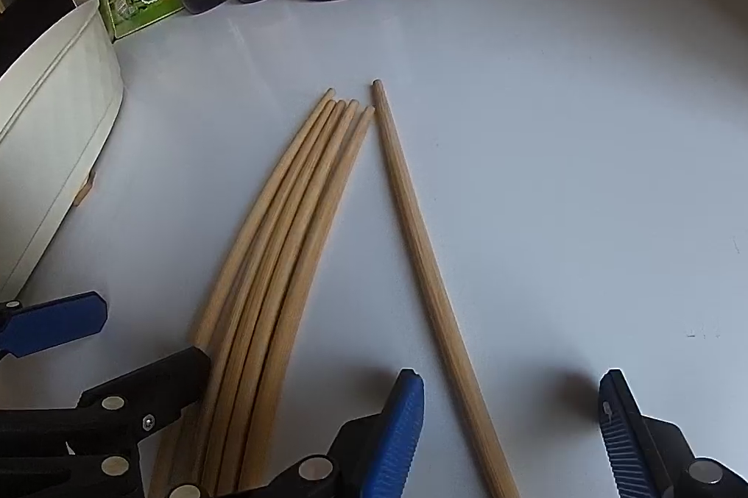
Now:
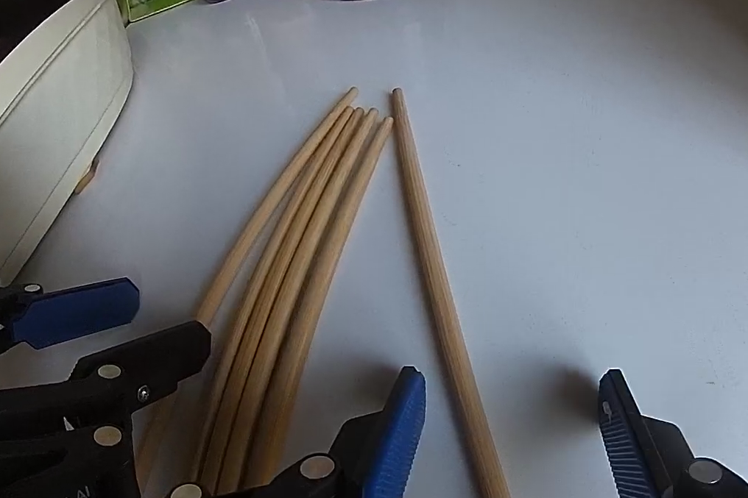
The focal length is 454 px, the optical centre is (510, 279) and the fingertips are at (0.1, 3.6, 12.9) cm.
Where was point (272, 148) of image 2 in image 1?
[261, 151]
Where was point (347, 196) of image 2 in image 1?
[330, 187]
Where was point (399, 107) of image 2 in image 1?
[380, 97]
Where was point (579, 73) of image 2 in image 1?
[552, 54]
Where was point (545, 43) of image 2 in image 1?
[518, 27]
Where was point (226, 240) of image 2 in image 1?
[220, 252]
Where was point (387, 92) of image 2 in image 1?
[368, 84]
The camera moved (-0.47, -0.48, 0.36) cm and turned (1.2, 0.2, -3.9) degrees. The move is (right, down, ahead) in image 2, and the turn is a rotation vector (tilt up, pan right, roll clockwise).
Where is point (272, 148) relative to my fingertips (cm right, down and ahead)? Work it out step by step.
Same point in image 1: (261, 151)
Lens distortion: too large to triangulate
Depth by eye ≈ 17.5 cm
Right of the camera ≈ -10.6 cm
Down from the camera ≈ -5.8 cm
From the fingertips = (right, down, depth) − fingertips = (-10.6, -5.8, 17.5) − (0.1, 3.6, 12.9) = (-10.7, -9.4, 4.6) cm
Between the fingers? no
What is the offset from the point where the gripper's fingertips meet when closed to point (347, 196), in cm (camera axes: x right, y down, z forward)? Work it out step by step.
Same point in image 1: (330, 187)
Lens distortion: too large to triangulate
Depth by eye ≈ 15.4 cm
Right of the camera ≈ -5.9 cm
Down from the camera ≈ -3.0 cm
From the fingertips = (right, down, depth) − fingertips = (-5.9, -3.0, 15.4) − (0.1, 3.6, 12.9) = (-6.0, -6.6, 2.5) cm
Between the fingers? no
